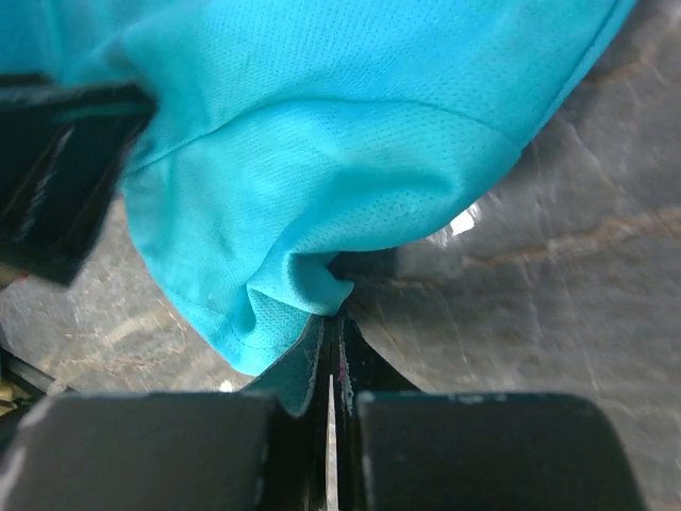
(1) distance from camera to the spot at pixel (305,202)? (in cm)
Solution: 13.5 cm
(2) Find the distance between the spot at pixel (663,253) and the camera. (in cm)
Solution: 9.0 cm
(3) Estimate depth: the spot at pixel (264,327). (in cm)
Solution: 15.2 cm
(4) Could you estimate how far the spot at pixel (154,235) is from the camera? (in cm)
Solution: 19.5 cm
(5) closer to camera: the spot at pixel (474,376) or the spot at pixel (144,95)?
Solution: the spot at pixel (474,376)
